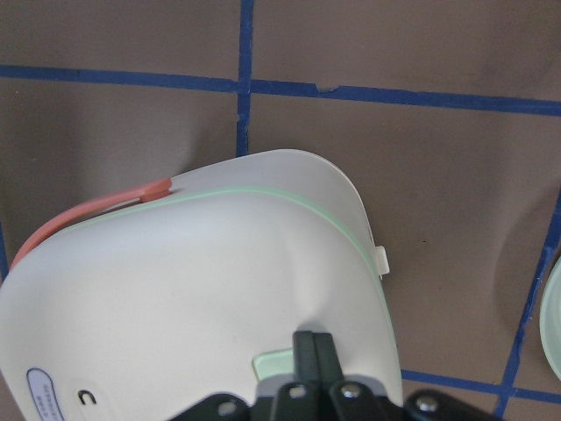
[request] Give me the depth of the point near (273, 365). [inches] Return JSON.
[reply] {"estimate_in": 6.2}
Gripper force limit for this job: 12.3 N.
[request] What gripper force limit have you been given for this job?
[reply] The gripper force limit is 12.3 N.
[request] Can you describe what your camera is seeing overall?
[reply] A large white plastic object with rounded corners, a thin pale green edge and a coral-coloured handle fills much of the lower left. It sits on a brown surface divided by blue tape lines, and part of a pale round object shows at the right edge. Dark gripper parts are visible at the bottom.
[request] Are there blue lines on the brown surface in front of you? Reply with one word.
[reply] Yes
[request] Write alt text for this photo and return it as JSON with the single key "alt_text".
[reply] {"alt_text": "Wrist-camera view of a large white rounded plastic object with a coral-coloured handle, on a brown surface marked with blue tape lines."}
